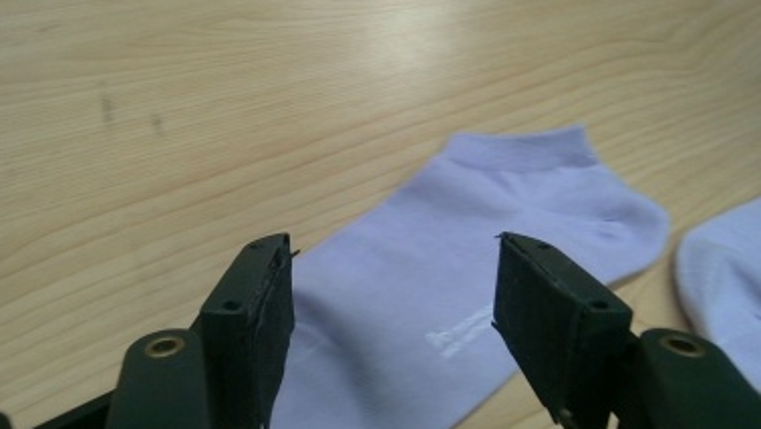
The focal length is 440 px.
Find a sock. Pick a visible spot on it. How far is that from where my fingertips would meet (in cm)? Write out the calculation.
Where the fingertips would meet: pixel (387, 270), depth ≈ 11.4 cm
Sock: pixel (399, 357), depth ≈ 14.6 cm
Forward = object depth − fingertip depth = 14.6 − 11.4 = 3.2 cm
Right of the fingertips ≈ 0.7 cm
Down from the fingertips ≈ 3.1 cm
Distance = √(forward² + right² + down²) = √(3.2² + 0.7² + 3.1²) = 4.5 cm
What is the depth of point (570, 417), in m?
0.075
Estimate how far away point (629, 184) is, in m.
0.200
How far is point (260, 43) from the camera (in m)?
0.237
